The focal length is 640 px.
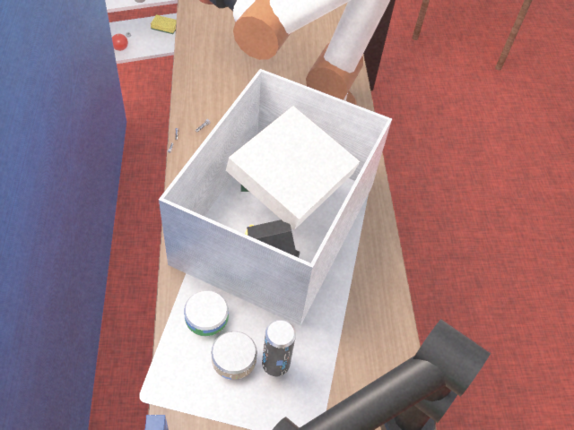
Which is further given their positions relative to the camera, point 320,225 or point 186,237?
point 320,225

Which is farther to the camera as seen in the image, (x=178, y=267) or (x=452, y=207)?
(x=452, y=207)

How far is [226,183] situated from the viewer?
143.3cm

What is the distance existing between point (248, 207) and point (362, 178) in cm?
29.2

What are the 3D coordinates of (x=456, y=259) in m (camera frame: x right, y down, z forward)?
(0.566, 0.148, 2.123)

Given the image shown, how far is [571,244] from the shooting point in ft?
7.21

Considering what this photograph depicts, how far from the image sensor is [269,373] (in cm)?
117.3

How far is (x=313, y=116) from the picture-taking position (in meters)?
1.38

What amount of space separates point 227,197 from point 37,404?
1.866 feet

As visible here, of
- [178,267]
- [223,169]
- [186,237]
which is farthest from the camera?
[223,169]

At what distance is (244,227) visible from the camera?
1373 millimetres

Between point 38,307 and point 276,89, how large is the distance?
66.1 cm

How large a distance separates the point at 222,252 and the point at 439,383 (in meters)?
0.48

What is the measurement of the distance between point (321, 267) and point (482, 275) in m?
1.08

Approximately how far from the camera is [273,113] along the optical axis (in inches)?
56.25

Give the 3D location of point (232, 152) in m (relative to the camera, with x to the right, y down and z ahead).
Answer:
(-0.118, -0.136, 1.389)

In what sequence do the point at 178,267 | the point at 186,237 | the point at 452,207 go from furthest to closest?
the point at 452,207, the point at 178,267, the point at 186,237

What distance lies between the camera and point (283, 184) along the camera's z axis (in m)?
1.24

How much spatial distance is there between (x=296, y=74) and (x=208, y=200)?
1.650ft

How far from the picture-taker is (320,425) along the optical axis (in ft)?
2.83

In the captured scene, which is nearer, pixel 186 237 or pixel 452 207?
pixel 186 237

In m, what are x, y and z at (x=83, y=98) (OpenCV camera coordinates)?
(-0.528, -0.302, 1.657)

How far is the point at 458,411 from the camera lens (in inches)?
71.35
